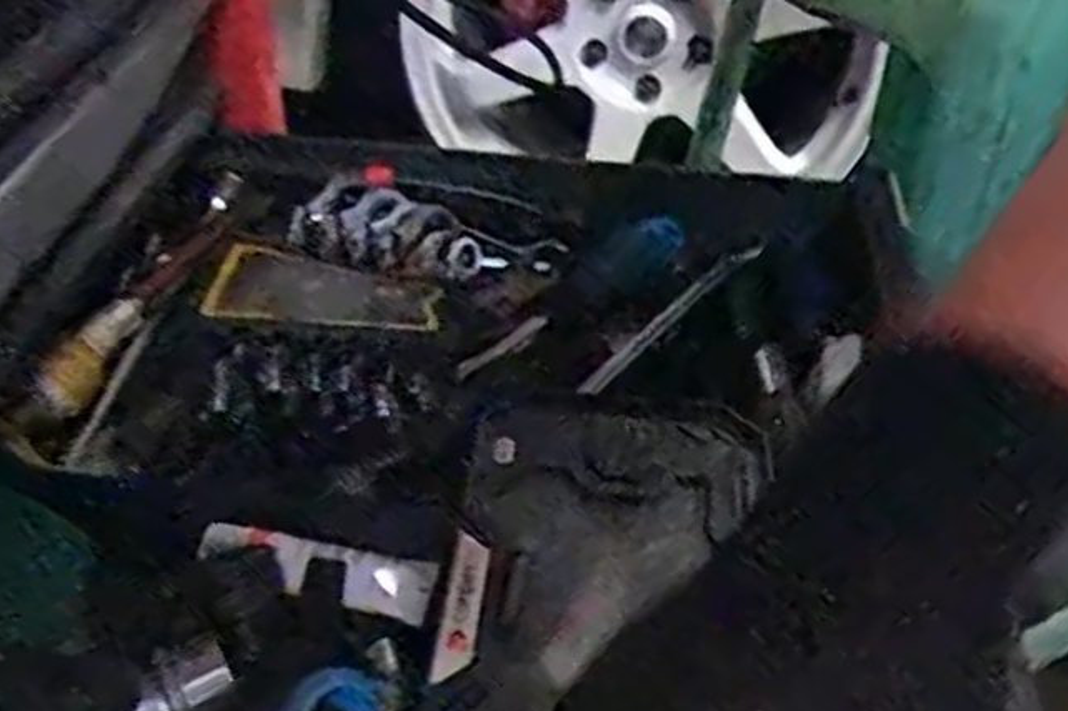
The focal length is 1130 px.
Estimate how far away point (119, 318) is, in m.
0.552
